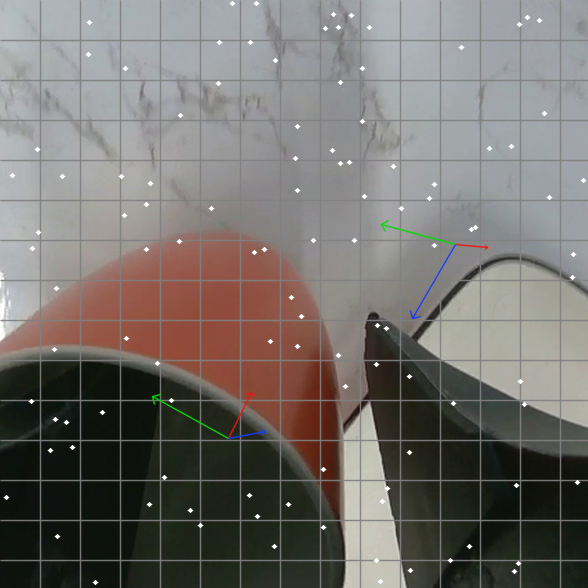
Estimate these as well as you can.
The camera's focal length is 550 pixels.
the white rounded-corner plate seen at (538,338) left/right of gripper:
right
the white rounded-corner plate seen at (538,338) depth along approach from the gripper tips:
30 mm
